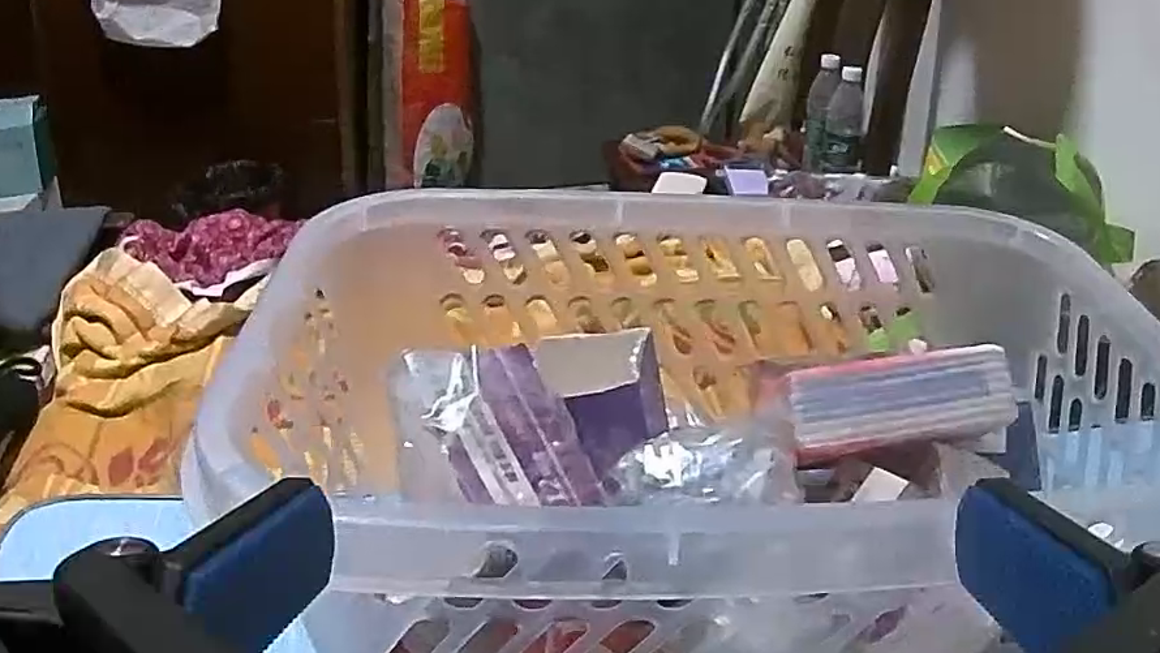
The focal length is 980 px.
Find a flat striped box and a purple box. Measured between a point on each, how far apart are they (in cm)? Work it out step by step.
Flat striped box: pixel (905, 399), depth ~ 29.1 cm
Purple box: pixel (611, 399), depth ~ 28.9 cm
Difference across the image ~ 9.0 cm
Depth difference = 29.1 - 28.9 = 0.2 cm
Total distance = sqrt(difference across the image**2 + depth difference**2) = sqrt(9.0**2 + 0.2**2) = 9.0 cm
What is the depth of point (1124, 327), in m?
0.307
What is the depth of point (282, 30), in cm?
217.9
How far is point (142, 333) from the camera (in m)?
1.020
